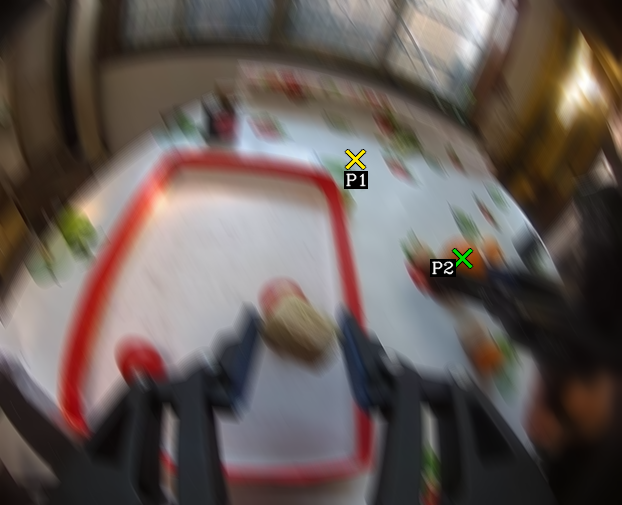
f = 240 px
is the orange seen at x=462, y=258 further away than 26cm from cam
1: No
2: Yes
1
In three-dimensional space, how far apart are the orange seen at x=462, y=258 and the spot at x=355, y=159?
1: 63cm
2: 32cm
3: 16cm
2
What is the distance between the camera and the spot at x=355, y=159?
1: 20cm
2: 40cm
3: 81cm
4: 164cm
2
